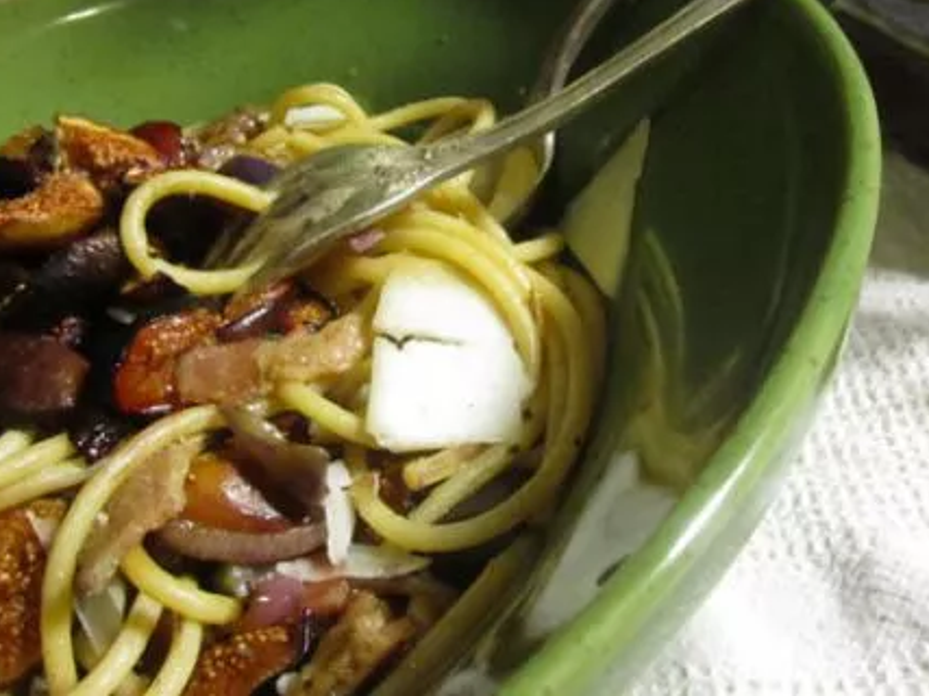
How about the shaved cheese at column 442, row 366, does it exceed 2 cm across?
Yes.
I want to know how far the shaved cheese at column 442, row 366 is from the camera. Tell me briefly.
It's roughly 45.2 cm from the lens.
I need the actual distance from the shaved cheese at column 442, row 366 to the sliced fig at column 42, row 216, not the on-screen one. Tell me briefly.
Roughly 10.2 cm in a straight line.
